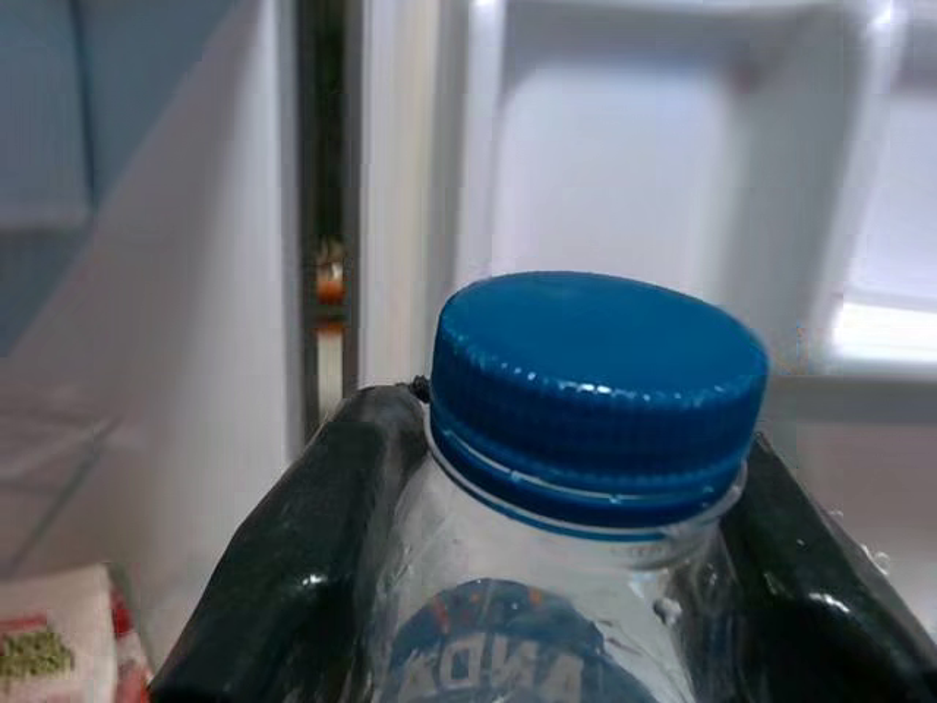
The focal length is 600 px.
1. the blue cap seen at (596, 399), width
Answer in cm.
3.4 centimeters.
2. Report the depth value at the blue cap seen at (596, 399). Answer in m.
0.054 meters.
